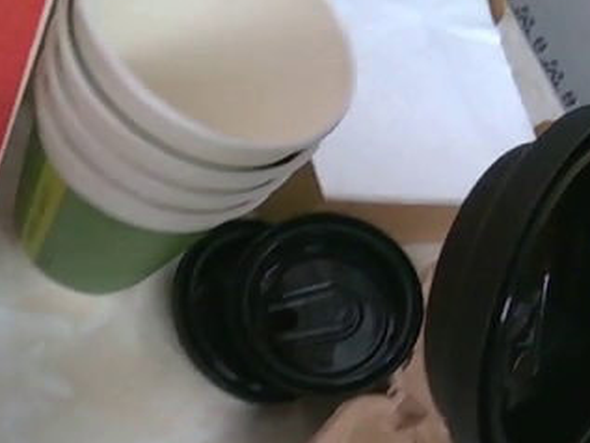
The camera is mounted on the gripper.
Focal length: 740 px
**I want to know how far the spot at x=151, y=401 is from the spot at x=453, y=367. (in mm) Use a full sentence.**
Going straight from the spot at x=151, y=401 to the spot at x=453, y=367 covers 205 mm.

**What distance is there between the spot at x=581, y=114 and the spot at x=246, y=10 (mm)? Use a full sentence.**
The vector from the spot at x=581, y=114 to the spot at x=246, y=10 has a length of 141 mm.

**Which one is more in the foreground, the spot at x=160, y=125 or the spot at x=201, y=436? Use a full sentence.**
For the spot at x=160, y=125 versus the spot at x=201, y=436, closer to the camera is the spot at x=160, y=125.

